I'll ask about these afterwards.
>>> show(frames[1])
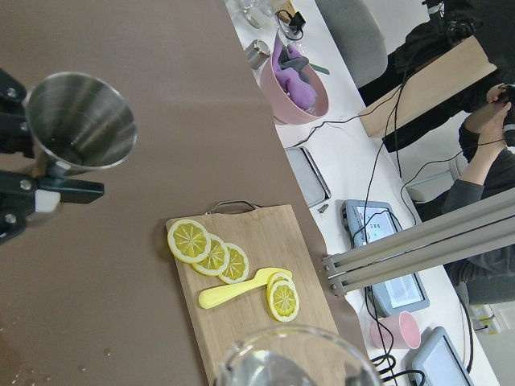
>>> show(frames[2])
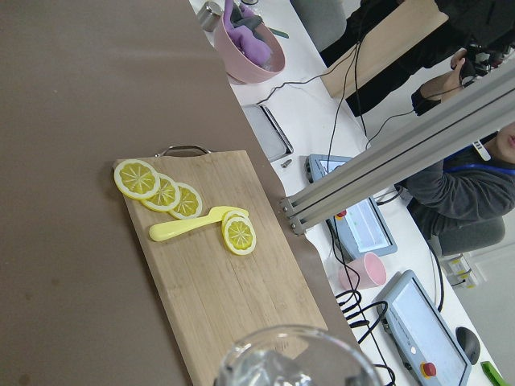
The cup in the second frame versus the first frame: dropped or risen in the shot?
risen

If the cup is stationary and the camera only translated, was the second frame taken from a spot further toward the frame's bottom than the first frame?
yes

